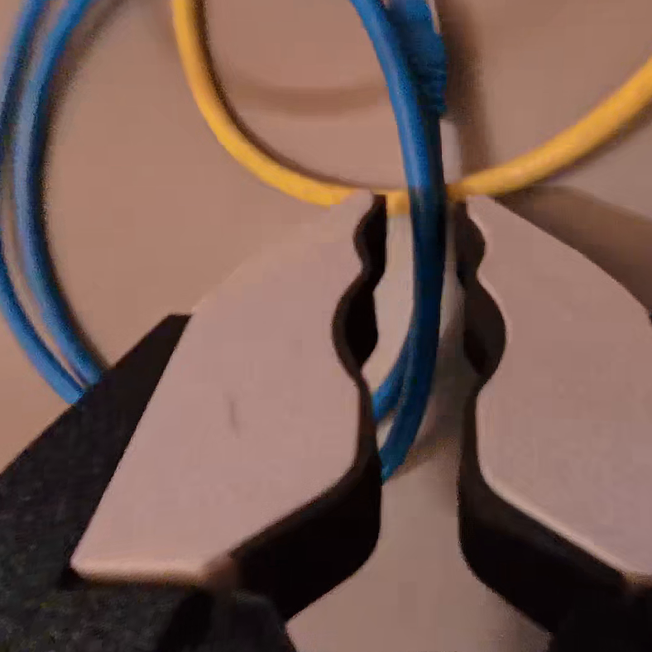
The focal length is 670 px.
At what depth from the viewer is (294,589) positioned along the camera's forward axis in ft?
0.245

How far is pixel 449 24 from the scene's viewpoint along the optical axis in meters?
0.149

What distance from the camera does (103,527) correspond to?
7.3 cm

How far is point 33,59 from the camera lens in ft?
0.699

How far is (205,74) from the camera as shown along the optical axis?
0.180 meters

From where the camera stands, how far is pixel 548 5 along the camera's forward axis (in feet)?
0.450

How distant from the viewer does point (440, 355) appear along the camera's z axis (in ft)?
0.525

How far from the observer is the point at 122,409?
0.085 meters
